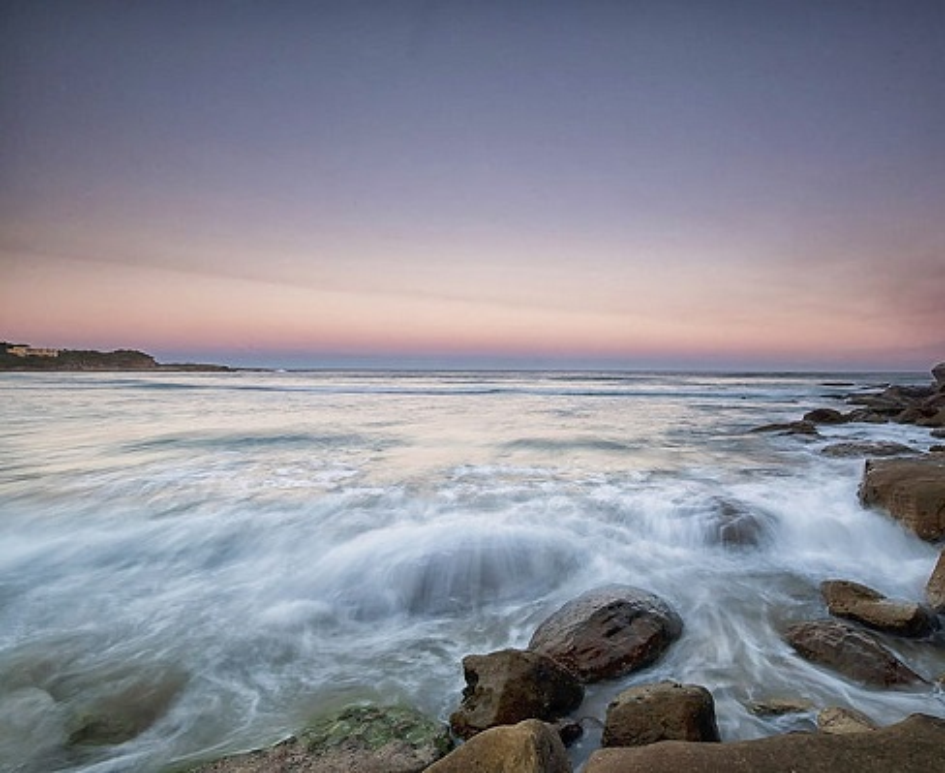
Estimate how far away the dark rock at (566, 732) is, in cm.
314.3
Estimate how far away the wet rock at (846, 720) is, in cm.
297.9
